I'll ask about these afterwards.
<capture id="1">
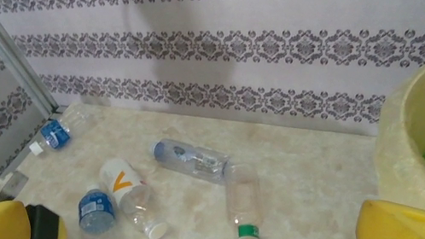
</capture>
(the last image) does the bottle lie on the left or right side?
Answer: Left.
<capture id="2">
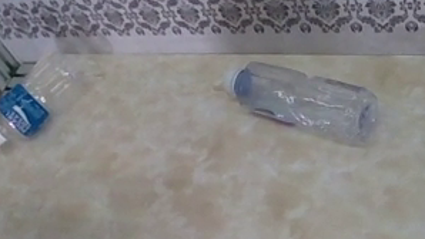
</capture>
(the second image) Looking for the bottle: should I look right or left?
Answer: Right.
